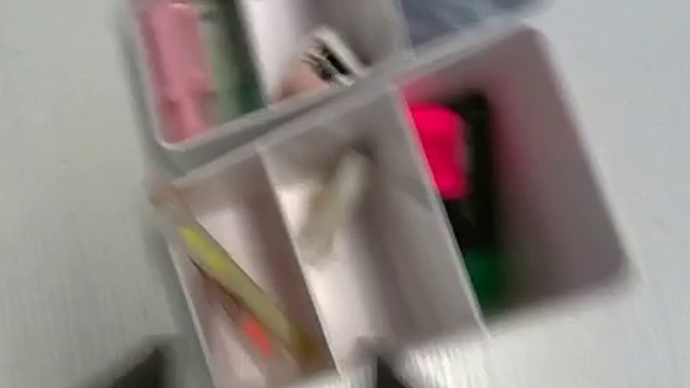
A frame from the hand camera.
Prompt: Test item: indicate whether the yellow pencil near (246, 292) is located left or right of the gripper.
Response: left

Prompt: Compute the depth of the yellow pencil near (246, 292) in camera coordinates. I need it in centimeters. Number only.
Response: 29.5

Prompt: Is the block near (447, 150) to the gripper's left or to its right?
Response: right

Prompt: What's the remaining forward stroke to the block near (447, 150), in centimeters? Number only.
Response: 12.9

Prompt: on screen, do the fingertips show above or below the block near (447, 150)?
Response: below

